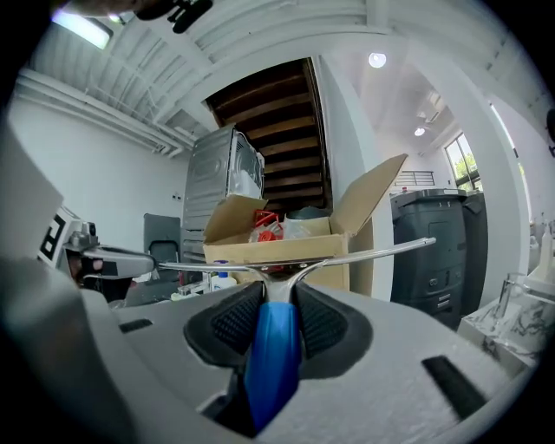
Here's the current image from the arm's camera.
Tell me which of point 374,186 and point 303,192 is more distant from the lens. Point 303,192 is the farther one.
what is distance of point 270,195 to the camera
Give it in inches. Roughly 96.0 inches.
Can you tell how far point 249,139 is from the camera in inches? I'd say 42.2 inches.
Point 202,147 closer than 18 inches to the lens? no
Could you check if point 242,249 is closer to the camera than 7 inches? no
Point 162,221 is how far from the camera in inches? Maybe 68.0 inches.
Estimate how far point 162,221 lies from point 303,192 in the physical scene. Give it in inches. It's about 96.6 inches.
